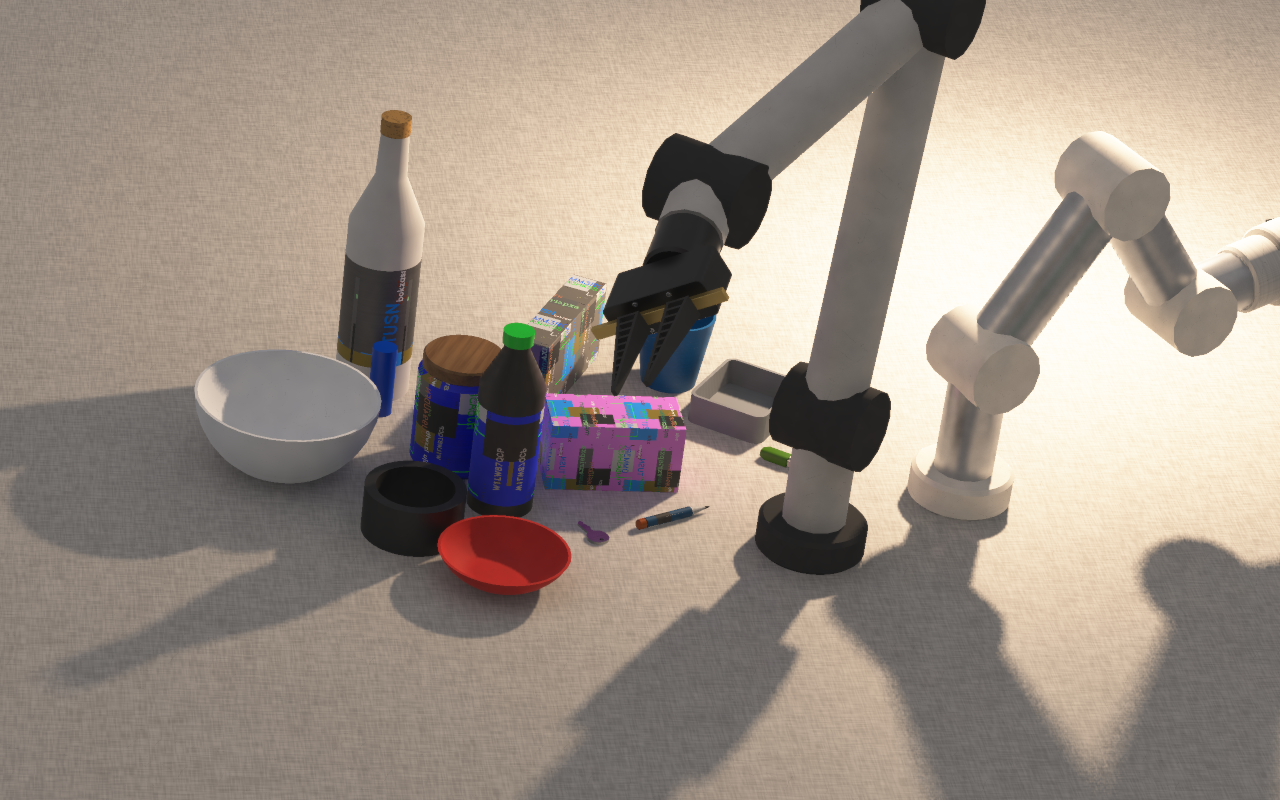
- Depth reading at the plug @ (776, 456)?
- 399 centimeters.
- Depth reading at the bowl @ (286, 413)?
- 393 centimeters.
- Depth reading at the tray @ (736, 400)?
- 409 centimeters.
- Depth reading at the surface at (412, 230)?
- 393 centimeters.
- Depth reading at the surface at (949, 77)?
- 488 centimeters.
- Depth reading at the surface at (343, 312)?
- 398 centimeters.
- Depth estimate for the box @ (611, 443), please.
- 388 centimeters.
- Quick one: depth of the surface at (461, 109)?
- 463 centimeters.
